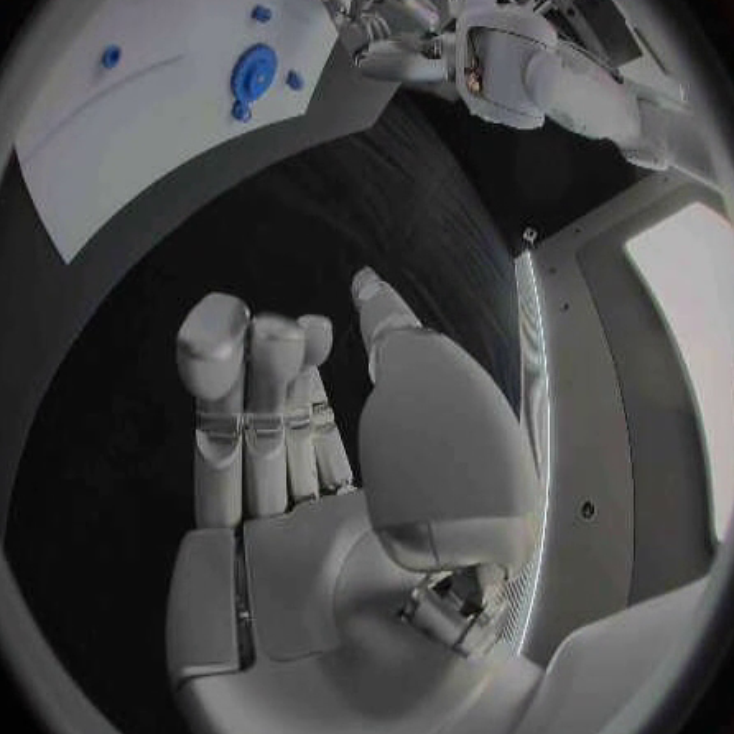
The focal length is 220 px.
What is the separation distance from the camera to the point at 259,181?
633mm

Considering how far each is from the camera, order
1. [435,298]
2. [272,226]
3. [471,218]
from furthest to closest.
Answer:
[471,218], [435,298], [272,226]

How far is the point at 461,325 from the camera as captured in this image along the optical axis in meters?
1.11

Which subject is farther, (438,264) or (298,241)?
(438,264)

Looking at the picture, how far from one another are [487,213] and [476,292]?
5.133ft

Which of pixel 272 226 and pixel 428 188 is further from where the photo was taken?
pixel 428 188

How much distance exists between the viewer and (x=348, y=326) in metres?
0.71

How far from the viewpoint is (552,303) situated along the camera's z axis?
1.56m

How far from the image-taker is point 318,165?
818mm

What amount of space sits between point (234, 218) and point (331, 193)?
42.8 centimetres

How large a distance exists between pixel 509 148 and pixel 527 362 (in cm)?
197.2

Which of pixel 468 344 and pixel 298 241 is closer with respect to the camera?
pixel 298 241

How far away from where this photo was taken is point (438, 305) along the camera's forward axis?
1028mm

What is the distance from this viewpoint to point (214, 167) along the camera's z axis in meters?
0.21

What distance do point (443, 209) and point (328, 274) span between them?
1.17m

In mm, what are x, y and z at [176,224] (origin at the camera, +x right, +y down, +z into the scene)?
(-255, -155, 206)

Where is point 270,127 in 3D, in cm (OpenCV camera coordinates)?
(-14.5, -29.8, 24.5)

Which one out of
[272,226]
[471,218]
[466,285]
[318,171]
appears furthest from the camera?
[471,218]

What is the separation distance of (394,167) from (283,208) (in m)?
0.89

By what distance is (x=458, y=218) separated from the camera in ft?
5.00

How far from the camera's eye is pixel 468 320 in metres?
1.17

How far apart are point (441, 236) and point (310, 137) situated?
3.631 feet

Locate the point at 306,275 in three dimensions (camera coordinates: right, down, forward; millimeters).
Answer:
(-190, -234, 666)
